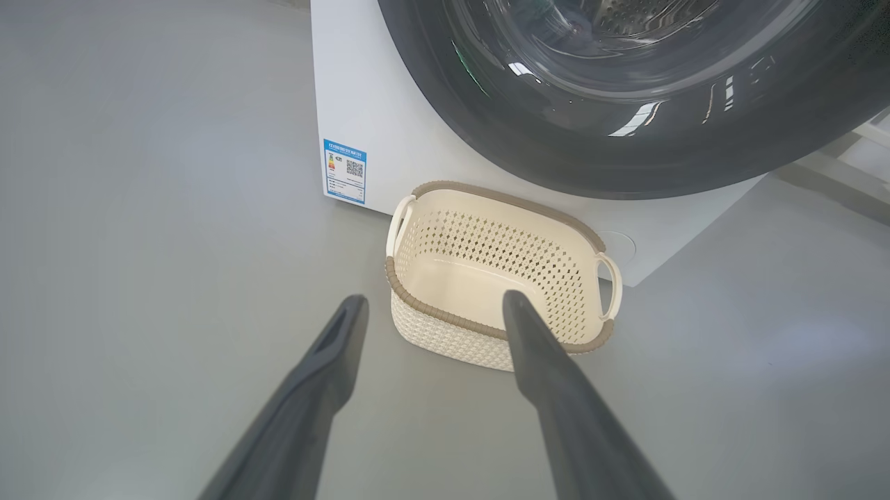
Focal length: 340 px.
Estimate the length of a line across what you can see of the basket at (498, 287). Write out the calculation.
True size ≈ 23.4 cm
Endpoints: (477, 364), (523, 200)
Size in the image = √((523 - 477)² + (364 - 200)²) = 170 px
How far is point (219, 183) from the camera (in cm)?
55.0
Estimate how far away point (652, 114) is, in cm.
34.0
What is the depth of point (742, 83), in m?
0.306
